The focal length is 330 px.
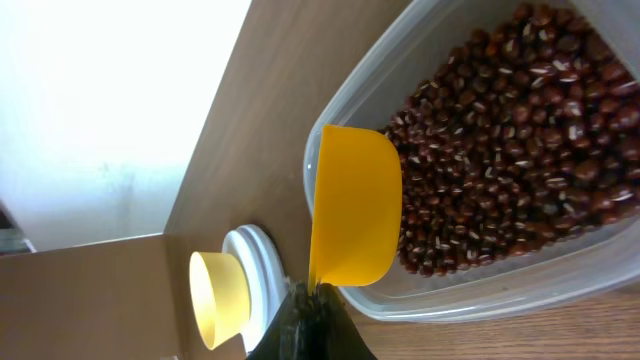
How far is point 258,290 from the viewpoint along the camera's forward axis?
375 mm

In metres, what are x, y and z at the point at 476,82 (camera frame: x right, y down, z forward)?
(0.070, -0.043, 0.143)

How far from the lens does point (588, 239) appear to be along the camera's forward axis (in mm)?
121

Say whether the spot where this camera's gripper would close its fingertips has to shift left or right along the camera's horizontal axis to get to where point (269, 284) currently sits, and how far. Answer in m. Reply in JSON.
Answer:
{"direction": "left", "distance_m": 0.055}

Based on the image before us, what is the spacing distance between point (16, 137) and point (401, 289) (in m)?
0.667

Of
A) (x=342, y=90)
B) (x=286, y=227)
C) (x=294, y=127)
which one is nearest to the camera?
(x=342, y=90)

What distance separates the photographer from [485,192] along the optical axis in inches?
5.88

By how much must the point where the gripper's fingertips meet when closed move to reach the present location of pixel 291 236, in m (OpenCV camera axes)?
(-0.030, 0.032, 0.286)

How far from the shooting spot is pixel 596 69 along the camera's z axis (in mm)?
110

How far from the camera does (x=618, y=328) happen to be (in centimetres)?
14.1

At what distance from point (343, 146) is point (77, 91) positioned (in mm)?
540

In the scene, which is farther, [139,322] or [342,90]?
[139,322]

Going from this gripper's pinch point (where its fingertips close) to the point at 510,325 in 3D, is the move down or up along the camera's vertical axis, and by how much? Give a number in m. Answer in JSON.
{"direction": "down", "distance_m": 0.046}

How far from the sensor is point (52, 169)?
0.643 m

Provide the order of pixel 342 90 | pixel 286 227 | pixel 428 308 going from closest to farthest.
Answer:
1. pixel 428 308
2. pixel 342 90
3. pixel 286 227

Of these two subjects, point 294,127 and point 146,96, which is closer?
point 294,127

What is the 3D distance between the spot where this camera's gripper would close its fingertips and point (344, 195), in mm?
33

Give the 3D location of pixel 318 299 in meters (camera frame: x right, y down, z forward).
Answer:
(0.000, 0.030, 0.081)

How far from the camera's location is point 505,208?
145mm

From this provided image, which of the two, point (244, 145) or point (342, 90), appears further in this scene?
point (244, 145)

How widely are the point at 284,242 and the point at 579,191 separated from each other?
31.7 cm

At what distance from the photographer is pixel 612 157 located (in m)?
0.111

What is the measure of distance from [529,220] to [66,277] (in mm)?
1247

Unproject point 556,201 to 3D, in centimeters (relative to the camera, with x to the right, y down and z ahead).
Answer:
(9.4, 0.9, 12.7)

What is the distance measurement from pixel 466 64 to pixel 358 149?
0.074 meters

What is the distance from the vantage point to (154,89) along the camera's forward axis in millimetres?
531
